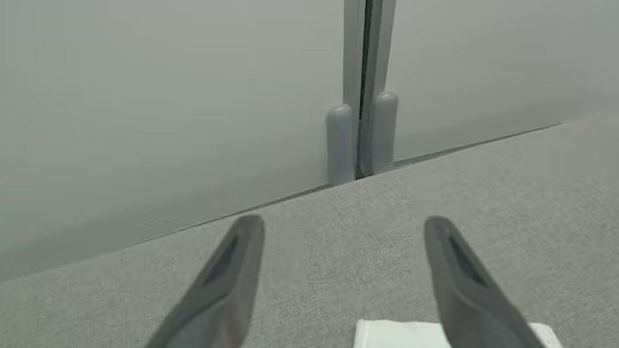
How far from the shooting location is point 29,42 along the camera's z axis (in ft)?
1.457

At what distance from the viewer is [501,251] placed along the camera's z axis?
0.291 metres

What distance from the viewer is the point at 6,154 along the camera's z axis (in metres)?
0.513

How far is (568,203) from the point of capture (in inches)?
12.60

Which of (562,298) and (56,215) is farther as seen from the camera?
(56,215)

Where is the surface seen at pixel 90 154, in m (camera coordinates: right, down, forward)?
(-0.263, -0.024, 0.543)

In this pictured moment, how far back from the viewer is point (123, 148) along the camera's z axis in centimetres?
55.0

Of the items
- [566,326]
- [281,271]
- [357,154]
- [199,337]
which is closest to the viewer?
[199,337]

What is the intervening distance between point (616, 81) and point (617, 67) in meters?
0.036

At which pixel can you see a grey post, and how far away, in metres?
(384, 132), 0.654 metres

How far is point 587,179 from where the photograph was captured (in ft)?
1.109

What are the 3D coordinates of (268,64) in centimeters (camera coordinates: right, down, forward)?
(-4.6, -13.4, 52.7)

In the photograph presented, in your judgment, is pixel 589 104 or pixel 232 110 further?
pixel 589 104

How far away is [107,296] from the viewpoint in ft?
1.041

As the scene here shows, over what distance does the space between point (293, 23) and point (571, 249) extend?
1.243ft

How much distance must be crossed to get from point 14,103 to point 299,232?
355 millimetres

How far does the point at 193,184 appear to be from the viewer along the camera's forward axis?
24.28 inches

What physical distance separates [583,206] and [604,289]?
0.261 ft
